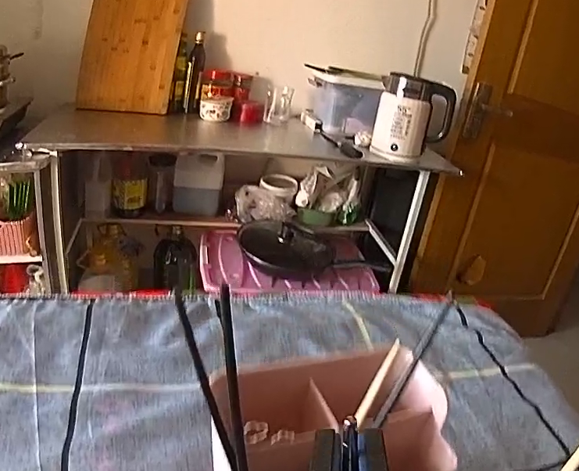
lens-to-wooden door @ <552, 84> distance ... 1.4 meters
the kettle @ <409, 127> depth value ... 1.2 meters
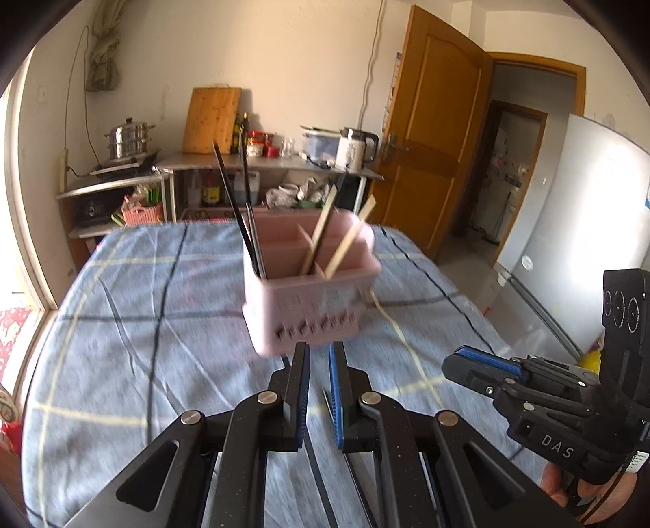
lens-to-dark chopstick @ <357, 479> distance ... 0.2 meters
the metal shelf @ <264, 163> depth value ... 1.2 meters
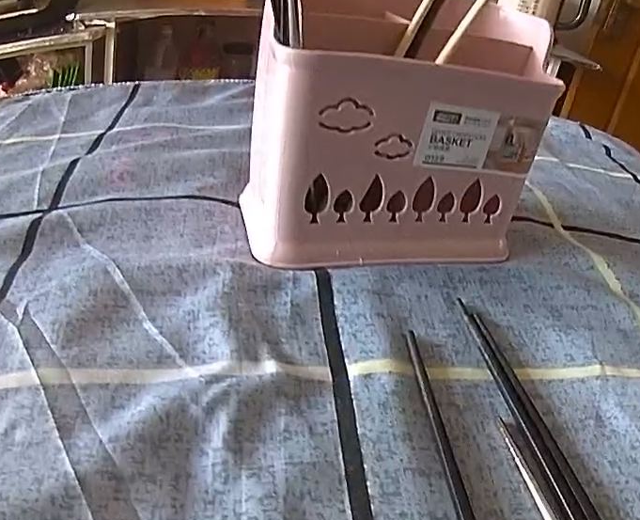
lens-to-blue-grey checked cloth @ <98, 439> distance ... 0.2 meters
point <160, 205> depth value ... 0.3 meters
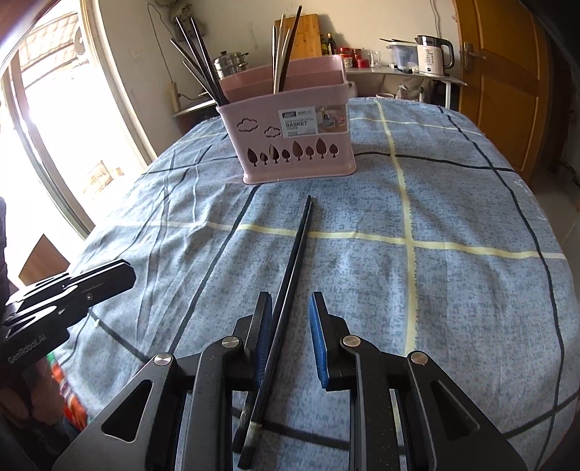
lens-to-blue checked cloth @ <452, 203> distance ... 0.2 meters
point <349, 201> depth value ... 0.2 meters
